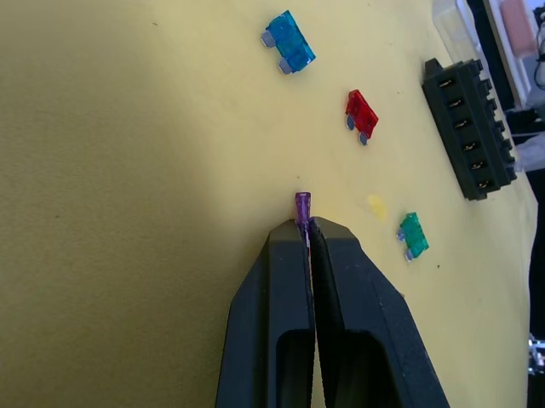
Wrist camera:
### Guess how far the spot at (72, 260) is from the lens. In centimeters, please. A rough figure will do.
6 centimetres

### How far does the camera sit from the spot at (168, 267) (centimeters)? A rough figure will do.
8 centimetres

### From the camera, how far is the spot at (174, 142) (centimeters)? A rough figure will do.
8 centimetres

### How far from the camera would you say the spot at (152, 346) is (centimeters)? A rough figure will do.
7 centimetres

